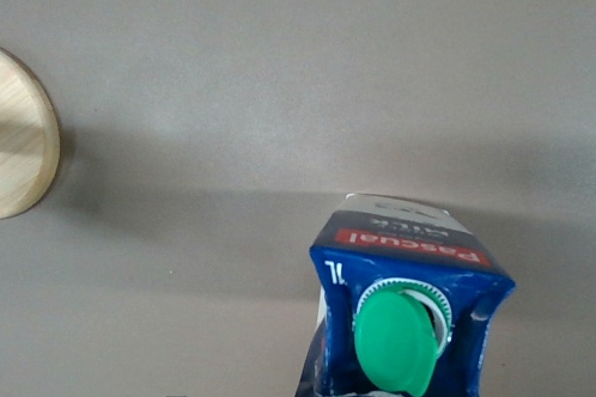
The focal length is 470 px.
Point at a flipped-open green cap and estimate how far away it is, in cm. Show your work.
Pixel: (397, 344)
Edges: (386, 390), (411, 281)
Size in pixels = sqrt((411 - 386)^2 + (390 - 281)^2) = 112 px
Physical size: about 3.6 cm
Distance from the camera = focal length * physical size / size in pixels = 470 * 3.6 / 112 = 15.1 cm
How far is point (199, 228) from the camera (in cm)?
35.3
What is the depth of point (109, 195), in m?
0.351
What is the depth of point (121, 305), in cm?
37.0
